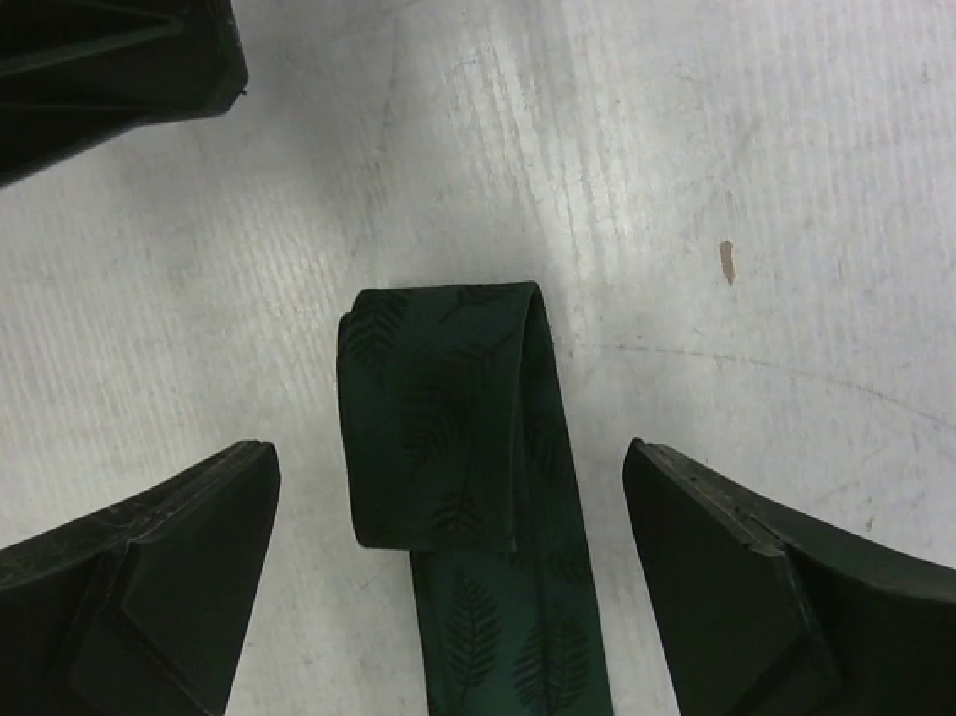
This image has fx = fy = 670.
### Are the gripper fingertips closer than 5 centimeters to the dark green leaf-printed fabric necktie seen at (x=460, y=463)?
Yes.

